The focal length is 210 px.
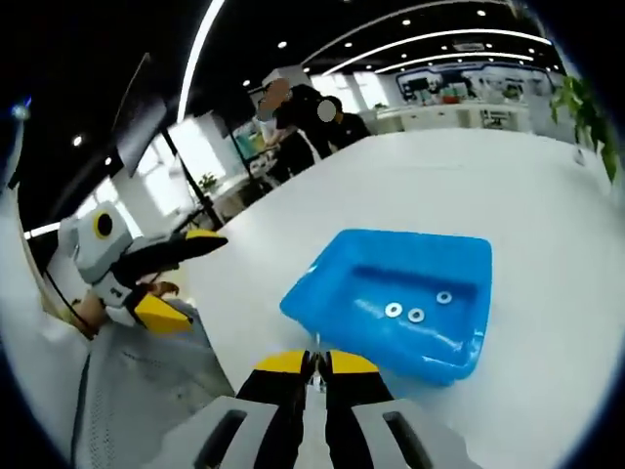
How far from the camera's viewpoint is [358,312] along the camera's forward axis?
8.15 inches

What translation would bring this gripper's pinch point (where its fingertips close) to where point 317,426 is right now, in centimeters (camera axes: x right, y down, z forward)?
(-0.2, 8.7, 0.2)

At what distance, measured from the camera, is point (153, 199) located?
2.987m

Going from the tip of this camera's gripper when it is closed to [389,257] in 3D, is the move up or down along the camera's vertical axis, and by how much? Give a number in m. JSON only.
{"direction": "up", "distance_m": 0.054}

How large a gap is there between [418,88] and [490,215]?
506.6cm

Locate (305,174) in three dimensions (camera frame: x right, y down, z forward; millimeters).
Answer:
(-42, -323, 839)

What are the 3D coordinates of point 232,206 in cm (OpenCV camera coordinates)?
(-120.7, -64.0, 282.7)

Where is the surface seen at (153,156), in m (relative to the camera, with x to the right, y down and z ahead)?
(-3.091, -1.791, 2.759)

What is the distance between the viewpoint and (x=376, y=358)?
5.66 inches

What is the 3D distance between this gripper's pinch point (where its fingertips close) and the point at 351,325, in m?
0.080

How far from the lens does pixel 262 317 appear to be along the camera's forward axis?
0.265 metres

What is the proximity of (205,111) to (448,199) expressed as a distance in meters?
4.670

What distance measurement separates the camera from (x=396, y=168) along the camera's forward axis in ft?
1.629

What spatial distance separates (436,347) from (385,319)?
5.9cm

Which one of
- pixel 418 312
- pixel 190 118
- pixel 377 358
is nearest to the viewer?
pixel 377 358

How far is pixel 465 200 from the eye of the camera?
0.275 meters

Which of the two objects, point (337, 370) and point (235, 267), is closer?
point (337, 370)

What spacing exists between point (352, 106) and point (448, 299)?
226.83 inches

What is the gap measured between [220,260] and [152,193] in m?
3.927

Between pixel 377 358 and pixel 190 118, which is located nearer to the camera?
pixel 377 358

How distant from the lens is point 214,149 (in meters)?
3.488

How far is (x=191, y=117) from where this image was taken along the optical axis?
3000 millimetres

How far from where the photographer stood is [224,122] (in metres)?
1.495

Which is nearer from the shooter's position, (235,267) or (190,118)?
(235,267)

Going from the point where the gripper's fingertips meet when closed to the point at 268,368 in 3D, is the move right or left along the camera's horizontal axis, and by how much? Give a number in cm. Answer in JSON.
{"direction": "left", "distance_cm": 2.4}

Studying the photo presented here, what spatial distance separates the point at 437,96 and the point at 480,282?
17.760ft

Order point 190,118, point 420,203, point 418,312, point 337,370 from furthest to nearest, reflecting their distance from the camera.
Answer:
point 190,118, point 420,203, point 418,312, point 337,370
